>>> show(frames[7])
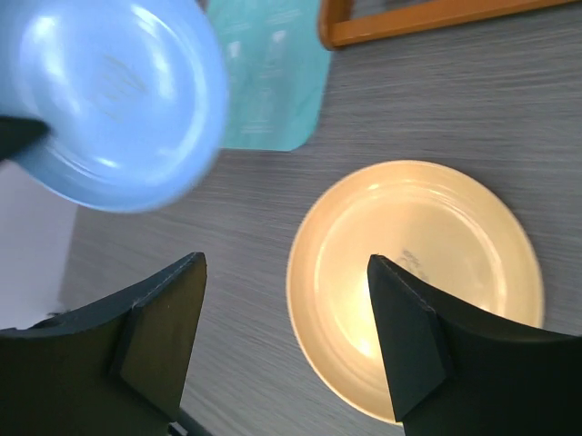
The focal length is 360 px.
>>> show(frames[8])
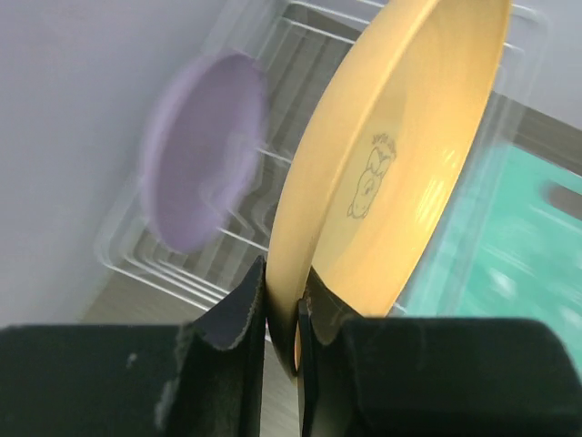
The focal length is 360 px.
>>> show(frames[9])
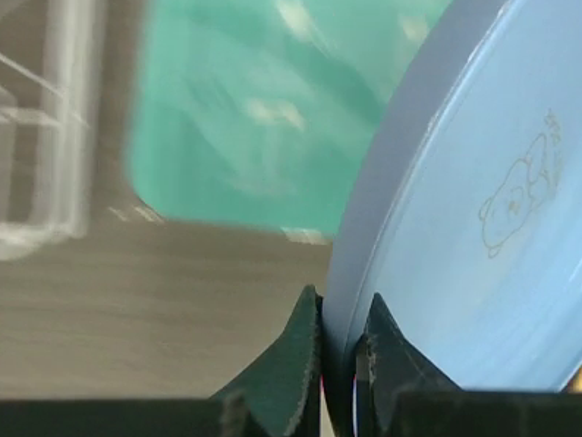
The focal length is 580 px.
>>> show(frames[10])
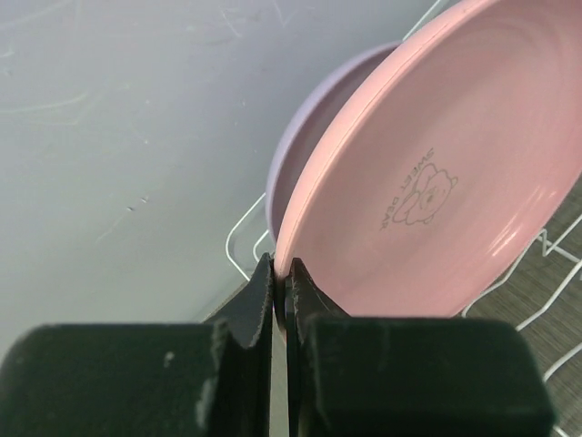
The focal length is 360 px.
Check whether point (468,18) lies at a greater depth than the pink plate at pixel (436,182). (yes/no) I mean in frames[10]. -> No
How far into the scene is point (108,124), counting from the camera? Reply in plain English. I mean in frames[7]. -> Point (108,124) sits about 296 millimeters away.
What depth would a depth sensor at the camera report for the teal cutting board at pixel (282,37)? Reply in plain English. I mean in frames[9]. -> About 357 millimeters from the camera.
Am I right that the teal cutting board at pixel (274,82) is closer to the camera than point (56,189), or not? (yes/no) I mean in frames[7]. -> No
